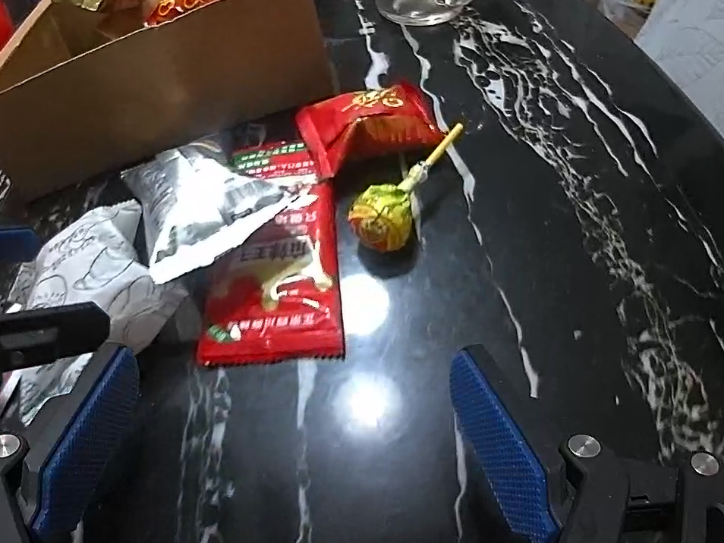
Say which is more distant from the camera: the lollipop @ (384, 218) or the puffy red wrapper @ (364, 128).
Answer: The puffy red wrapper
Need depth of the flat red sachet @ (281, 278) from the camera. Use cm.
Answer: 19.9 centimetres
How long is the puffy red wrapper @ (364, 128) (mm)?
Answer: 68 millimetres
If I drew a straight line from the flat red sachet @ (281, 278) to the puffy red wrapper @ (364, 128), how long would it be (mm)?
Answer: 85 millimetres
